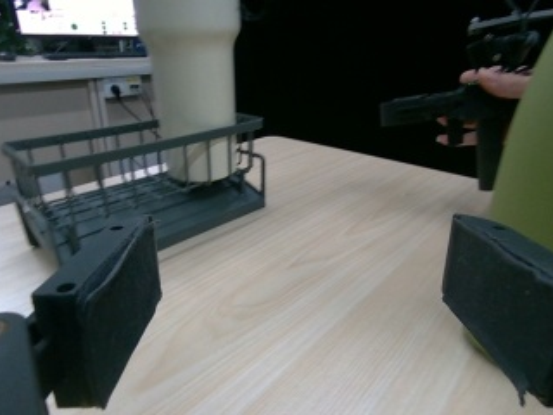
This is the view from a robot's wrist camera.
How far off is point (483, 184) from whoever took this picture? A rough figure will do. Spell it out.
three hundred eighty-three millimetres
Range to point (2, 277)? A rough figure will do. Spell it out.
three hundred twelve millimetres
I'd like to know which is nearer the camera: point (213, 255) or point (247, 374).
point (247, 374)
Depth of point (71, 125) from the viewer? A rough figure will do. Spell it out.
one thousand five hundred fifty-two millimetres
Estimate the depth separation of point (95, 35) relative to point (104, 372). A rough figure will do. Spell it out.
one thousand seven hundred seventy-one millimetres
